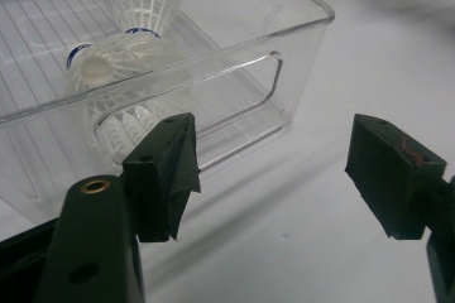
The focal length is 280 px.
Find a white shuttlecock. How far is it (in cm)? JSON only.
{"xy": [139, 15], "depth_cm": 18.1}
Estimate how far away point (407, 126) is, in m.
0.216
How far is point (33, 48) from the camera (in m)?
0.197
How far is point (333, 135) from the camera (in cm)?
19.6
